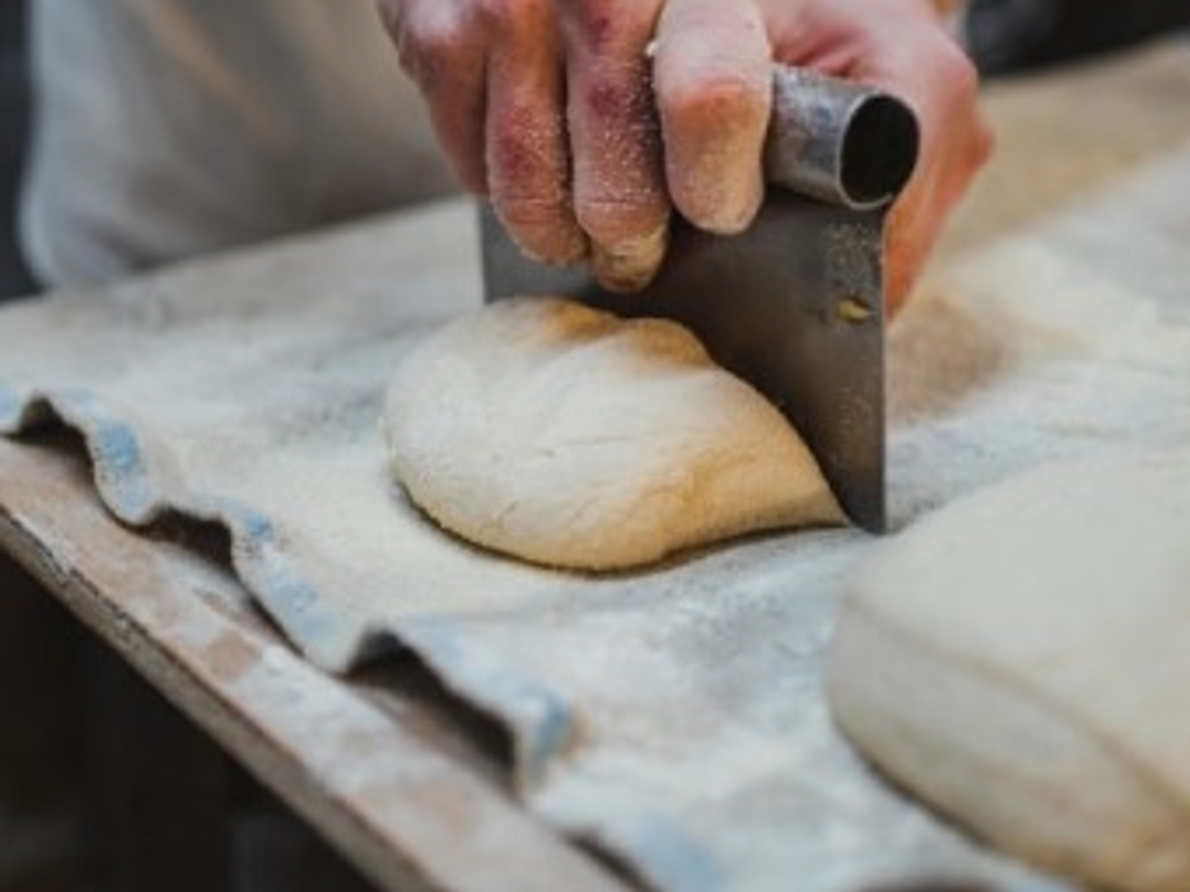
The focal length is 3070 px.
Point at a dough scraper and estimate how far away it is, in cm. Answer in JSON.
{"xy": [782, 274], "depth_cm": 75.9}
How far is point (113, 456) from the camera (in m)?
0.762
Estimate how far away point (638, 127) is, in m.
0.744
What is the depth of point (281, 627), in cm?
70.3
